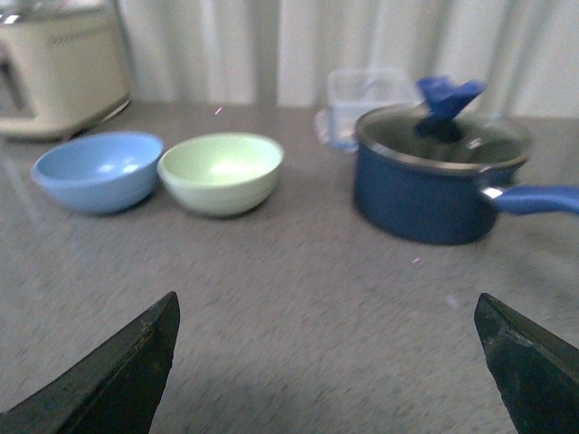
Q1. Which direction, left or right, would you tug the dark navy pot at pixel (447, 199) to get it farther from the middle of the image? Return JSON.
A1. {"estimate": "right"}

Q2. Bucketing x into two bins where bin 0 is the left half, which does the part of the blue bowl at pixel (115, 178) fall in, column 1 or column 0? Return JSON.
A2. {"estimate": "column 0"}

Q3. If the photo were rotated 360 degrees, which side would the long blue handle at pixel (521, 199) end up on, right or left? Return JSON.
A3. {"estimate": "right"}

